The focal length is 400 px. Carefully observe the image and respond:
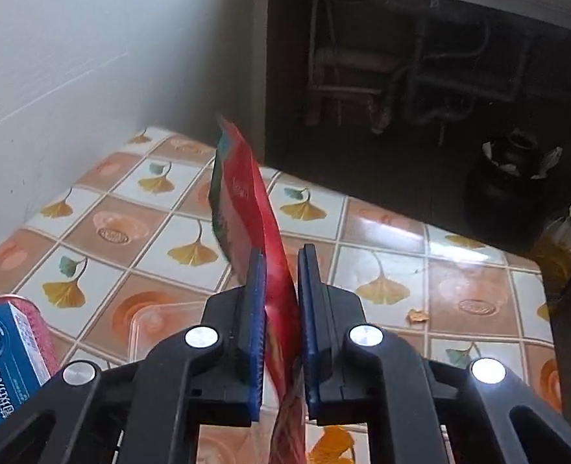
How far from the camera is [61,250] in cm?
39.3

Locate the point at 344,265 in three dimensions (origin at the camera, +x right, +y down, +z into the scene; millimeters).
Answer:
(61, 35, 409)

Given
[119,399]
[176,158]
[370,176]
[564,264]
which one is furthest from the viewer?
[370,176]

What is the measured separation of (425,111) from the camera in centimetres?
128.0

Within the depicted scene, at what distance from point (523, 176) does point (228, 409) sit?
1.112 meters

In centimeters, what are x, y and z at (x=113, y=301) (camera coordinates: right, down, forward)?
(-16.3, 7.2, 35.7)

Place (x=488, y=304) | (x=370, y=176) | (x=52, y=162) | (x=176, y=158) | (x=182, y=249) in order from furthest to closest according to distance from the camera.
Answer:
(x=370, y=176) → (x=176, y=158) → (x=52, y=162) → (x=182, y=249) → (x=488, y=304)

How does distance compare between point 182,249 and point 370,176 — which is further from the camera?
point 370,176

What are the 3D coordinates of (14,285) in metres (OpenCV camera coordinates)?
(-0.278, 0.068, 0.345)

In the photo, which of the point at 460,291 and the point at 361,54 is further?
the point at 361,54

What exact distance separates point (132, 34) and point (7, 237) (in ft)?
1.201

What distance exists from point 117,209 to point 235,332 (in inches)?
16.54

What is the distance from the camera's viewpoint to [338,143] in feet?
4.988

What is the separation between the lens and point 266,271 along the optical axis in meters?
0.107

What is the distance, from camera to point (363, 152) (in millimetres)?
1475

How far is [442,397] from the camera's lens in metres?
0.070

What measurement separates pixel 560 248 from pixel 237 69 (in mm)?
942

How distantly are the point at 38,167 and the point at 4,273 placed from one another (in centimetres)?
16.4

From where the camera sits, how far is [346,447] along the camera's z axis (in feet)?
0.816

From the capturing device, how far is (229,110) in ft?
3.241

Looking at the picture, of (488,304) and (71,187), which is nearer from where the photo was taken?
(488,304)

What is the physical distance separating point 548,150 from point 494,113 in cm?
23.7

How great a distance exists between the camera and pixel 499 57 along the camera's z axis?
40.89 inches
